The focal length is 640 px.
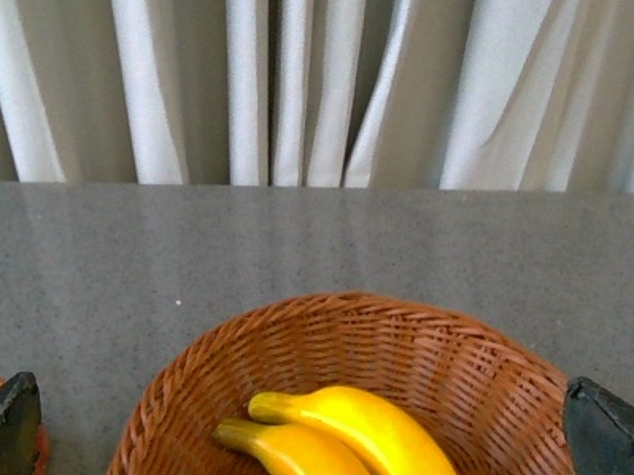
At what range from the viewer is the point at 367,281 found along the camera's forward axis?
20.74 inches

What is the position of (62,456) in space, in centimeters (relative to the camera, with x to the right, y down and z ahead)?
(-15.1, 13.1, 36.0)

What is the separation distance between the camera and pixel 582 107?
2.022 feet

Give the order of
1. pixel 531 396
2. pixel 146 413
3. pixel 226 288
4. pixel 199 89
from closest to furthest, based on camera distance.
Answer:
pixel 146 413 → pixel 531 396 → pixel 226 288 → pixel 199 89

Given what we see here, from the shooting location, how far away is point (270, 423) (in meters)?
0.348

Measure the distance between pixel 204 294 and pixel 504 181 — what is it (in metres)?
0.331

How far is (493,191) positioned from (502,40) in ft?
0.534

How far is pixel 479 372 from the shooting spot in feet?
1.213

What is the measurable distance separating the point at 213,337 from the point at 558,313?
0.281 m

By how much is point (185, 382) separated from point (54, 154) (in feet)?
1.294

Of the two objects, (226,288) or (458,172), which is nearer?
(226,288)

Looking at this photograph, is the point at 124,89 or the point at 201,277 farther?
the point at 124,89

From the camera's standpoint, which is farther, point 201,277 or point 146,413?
point 201,277

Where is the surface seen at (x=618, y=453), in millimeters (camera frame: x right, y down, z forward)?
(41, 30, 90)

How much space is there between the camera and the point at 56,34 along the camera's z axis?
0.587m

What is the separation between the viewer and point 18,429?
0.276 ft

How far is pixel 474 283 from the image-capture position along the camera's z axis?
0.531 metres

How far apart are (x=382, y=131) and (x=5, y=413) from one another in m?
0.563

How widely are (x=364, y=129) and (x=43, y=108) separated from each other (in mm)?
315

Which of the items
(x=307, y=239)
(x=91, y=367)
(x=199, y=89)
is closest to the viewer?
(x=91, y=367)

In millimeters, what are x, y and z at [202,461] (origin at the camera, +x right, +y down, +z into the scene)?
(-61, 120, 331)

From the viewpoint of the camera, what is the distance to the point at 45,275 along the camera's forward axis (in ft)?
1.683

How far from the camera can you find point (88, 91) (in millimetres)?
633
